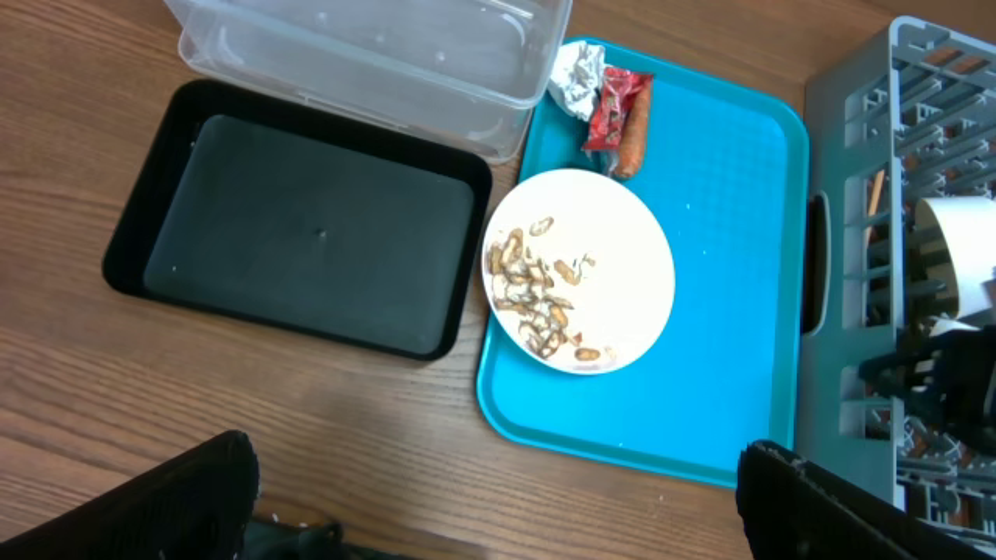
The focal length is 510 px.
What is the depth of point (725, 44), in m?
0.58
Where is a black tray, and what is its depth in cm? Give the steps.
Location: (299, 234)
Endpoints: (139, 180), (472, 261)
Size in the image = sqrt((472 - 139)^2 + (261 - 180)^2) = 343 px
True size ≈ 27.5 cm
Depth = focal length * true size / size in the image = 510 * 27.5 / 343 = 40.9 cm
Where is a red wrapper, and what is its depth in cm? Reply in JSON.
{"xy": [624, 83], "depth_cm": 50.7}
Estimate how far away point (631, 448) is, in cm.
45.2
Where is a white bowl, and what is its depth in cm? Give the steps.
Location: (607, 227)
Endpoints: (578, 170), (578, 374)
Size in the image = 374 - 170 = 204 px
True size ≈ 18.5 cm
Depth = focal length * true size / size in the image = 510 * 18.5 / 204 = 46.2 cm
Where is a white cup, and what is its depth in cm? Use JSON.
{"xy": [962, 215], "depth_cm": 44.3}
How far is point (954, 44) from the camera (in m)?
0.51
